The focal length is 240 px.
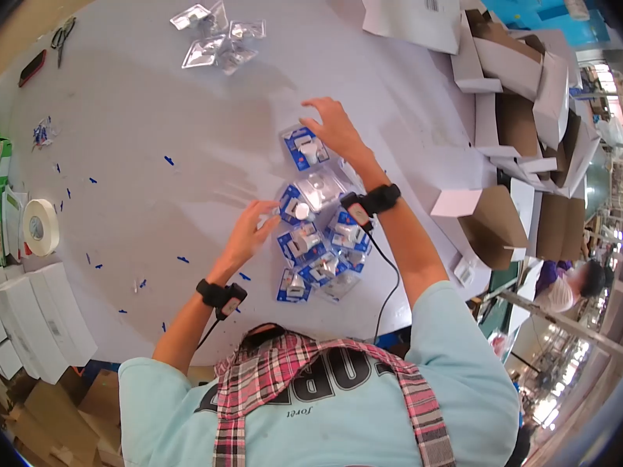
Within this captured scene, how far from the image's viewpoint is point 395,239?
36.1 cm

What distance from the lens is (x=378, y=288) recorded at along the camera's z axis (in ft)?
1.934

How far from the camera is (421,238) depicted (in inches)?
13.39

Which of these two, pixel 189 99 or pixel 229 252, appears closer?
pixel 229 252

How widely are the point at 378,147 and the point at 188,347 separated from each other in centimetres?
57.2

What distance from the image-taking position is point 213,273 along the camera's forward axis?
1.180 feet

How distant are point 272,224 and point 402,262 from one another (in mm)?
232

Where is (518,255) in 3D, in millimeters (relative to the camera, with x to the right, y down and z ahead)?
(791, 95, 656)

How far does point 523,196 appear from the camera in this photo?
2.078 feet

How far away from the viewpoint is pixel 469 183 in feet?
2.069

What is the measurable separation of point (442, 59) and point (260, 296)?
869 mm

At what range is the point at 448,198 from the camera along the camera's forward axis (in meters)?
0.617

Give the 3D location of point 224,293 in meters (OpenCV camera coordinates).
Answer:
(-0.143, 0.099, 0.369)

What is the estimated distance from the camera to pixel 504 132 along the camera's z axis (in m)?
0.492

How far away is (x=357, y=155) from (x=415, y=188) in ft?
0.989

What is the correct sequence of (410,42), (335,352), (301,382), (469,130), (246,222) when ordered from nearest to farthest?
(301,382), (335,352), (246,222), (410,42), (469,130)

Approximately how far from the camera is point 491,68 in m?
0.408

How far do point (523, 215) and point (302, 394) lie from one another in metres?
0.966

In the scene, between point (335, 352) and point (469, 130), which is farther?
point (469, 130)

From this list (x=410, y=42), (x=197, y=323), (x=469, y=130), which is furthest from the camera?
(x=469, y=130)

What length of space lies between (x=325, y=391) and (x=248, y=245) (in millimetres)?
255

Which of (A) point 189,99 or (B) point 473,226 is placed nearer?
(A) point 189,99

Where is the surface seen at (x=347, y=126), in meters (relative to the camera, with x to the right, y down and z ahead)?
(0.062, -0.177, 0.369)
